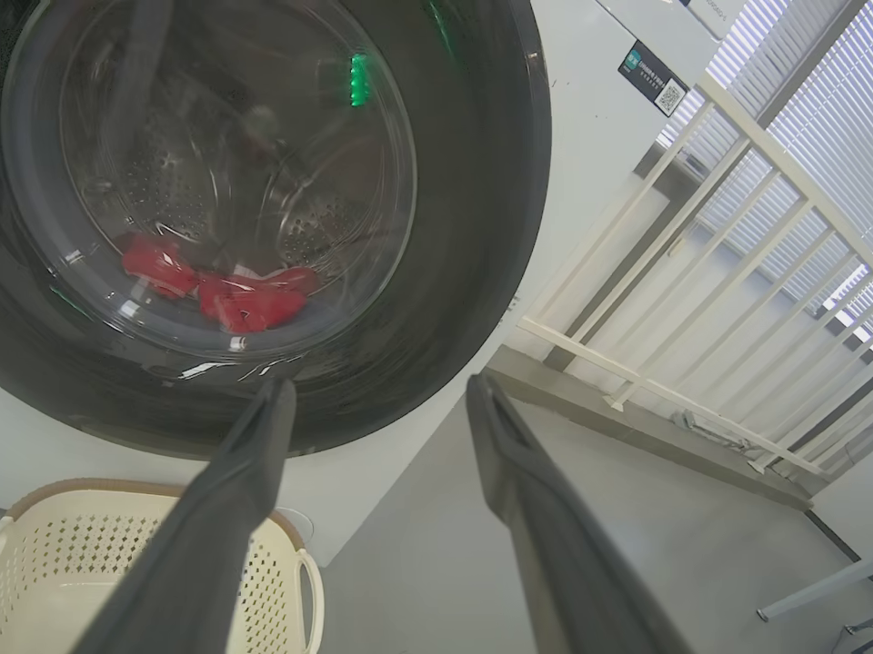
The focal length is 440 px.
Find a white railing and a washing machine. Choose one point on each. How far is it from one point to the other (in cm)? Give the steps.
White railing: at (765, 396), depth ≈ 184.4 cm
Washing machine: at (163, 203), depth ≈ 40.9 cm
Difference across the image ≈ 191.2 cm
Depth difference = 184.4 − 40.9 = 143.5 cm
Straight-line distance = √(difference across the image² + depth difference²) = √(191.2² + 143.5²) = 239.1 cm
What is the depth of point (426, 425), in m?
0.486
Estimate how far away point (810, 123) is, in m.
1.325
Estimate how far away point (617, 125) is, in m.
0.348
